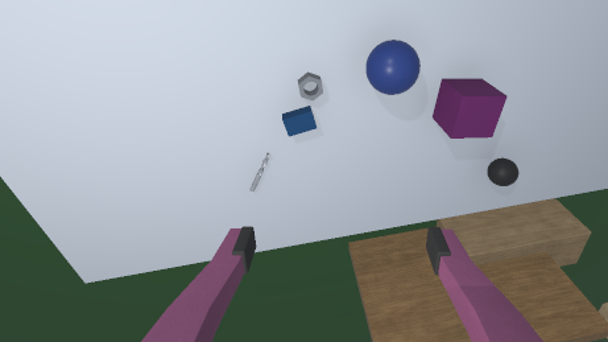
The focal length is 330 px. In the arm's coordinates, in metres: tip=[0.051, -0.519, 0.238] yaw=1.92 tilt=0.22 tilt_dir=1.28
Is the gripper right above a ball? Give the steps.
Ball: pixel (392, 67)
Going straight down, the gripper lands at: (299, 63)
Error right in the picture ≈ 0.087 m
Error up in the picture ≈ 0.007 m
Picture right, in the arm's axes = (cos(yaw), sin(yaw)) = (cos(1.92), sin(1.92)) = (-0.342, 0.940)
Picture up, in the arm's axes = (-sin(yaw), cos(yaw)) = (-0.940, -0.342)
Move = error right * picture right + error up * picture up = 0.087 * (-0.342, 0.940) + 0.007 * (-0.940, -0.342) = (-0.036, 0.079) m
Target = tip + move = (0.051, -0.519) + (-0.036, 0.079) = (0.015, -0.440) m
Length of the move = sqrt((-0.036)^2 + 0.079^2) = 0.087 m
Lined up (within 0.02 m)? 0.087 >= 0.02, so no
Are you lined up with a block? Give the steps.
Block: pixel (298, 120)
Going straight down, the gripper lands at: (299, 63)
Error right in the picture ≈ -0.007 m
Error up in the picture ≈ -0.062 m
Picture right, in the arm's axes = (cos(yaw), sin(yaw)) = (cos(1.92), sin(1.92)) = (-0.342, 0.940)
Picture up, in the arm's axes = (-sin(yaw), cos(yaw)) = (-0.940, -0.342)
Move = error right * picture right + error up * picture up = -0.007 * (-0.342, 0.940) + (-0.062) * (-0.940, -0.342) = (0.061, 0.015) m
Target = tip + move = (0.051, -0.519) + (0.061, 0.015) = (0.112, -0.504) m
Length of the move = sqrt(0.061^2 + 0.015^2) = 0.063 m
Lined up (within 0.02 m)? 0.063 >= 0.02, so no
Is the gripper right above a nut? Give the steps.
Nut: pixel (314, 91)
Going straight down, the gripper lands at: (299, 63)
Error right in the picture ≈ 0.014 m
Error up in the picture ≈ -0.032 m
Picture right, in the arm's axes = (cos(yaw), sin(yaw)) = (cos(1.92), sin(1.92)) = (-0.342, 0.940)
Picture up, in the arm's axes = (-sin(yaw), cos(yaw)) = (-0.940, -0.342)
Move = error right * picture right + error up * picture up = 0.014 * (-0.342, 0.940) + (-0.032) * (-0.940, -0.342) = (0.025, 0.024) m
Target = tip + move = (0.051, -0.519) + (0.025, 0.024) = (0.076, -0.495) m
Length of the move = sqrt(0.025^2 + 0.024^2) = 0.035 m
Lined up (within 0.02 m)? 0.035 >= 0.02, so no
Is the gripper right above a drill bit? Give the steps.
Drill bit: pixel (259, 173)
Going straight down, the gripper lands at: (299, 63)
Error right in the picture ≈ -0.061 m
Error up in the picture ≈ -0.139 m
Picture right, in the arm's axes = (cos(yaw), sin(yaw)) = (cos(1.92), sin(1.92)) = (-0.342, 0.940)
Picture up, in the arm's axes = (-sin(yaw), cos(yaw)) = (-0.940, -0.342)
Move = error right * picture right + error up * picture up = -0.061 * (-0.342, 0.940) + (-0.139) * (-0.940, -0.342) = (0.152, -0.010) m
Target = tip + move = (0.051, -0.519) + (0.152, -0.010) = (0.203, -0.529) m
Length of the move = sqrt(0.152^2 + (-0.010)^2) = 0.152 m
Lined up (within 0.02 m)? 0.152 >= 0.02, so no
